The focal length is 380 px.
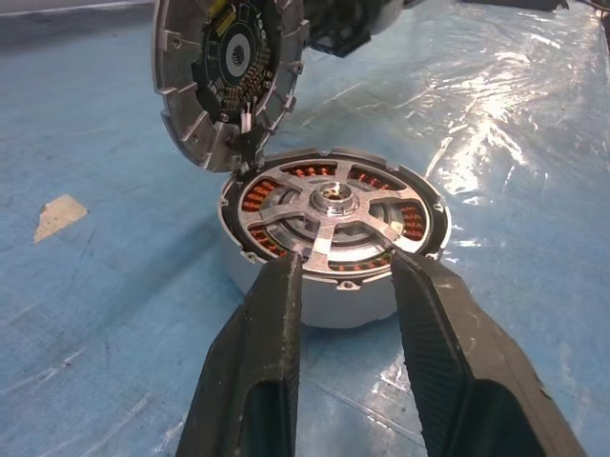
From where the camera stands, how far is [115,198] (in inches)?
8.07

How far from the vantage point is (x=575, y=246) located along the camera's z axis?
200 millimetres

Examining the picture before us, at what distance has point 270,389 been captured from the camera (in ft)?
0.188

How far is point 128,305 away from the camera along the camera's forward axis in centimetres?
15.1

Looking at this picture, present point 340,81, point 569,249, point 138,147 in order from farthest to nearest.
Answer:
point 340,81 → point 138,147 → point 569,249

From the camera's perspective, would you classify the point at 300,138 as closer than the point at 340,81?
Yes

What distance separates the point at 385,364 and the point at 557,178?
0.660 ft

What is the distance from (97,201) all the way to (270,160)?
0.098 m

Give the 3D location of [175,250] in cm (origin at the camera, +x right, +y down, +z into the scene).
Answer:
(-6.0, 0.9, 17.6)

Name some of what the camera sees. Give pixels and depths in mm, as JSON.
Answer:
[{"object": "spoked rotor", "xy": [328, 216], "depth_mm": 153}]

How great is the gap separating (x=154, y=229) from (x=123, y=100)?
0.176 metres

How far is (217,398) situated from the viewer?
0.186ft

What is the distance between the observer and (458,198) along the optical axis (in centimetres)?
22.8

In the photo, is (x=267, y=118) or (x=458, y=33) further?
(x=458, y=33)

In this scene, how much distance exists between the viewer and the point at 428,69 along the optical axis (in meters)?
0.424

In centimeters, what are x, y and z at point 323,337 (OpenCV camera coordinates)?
(0.7, 4.1, 14.6)

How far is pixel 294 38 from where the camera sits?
175 millimetres
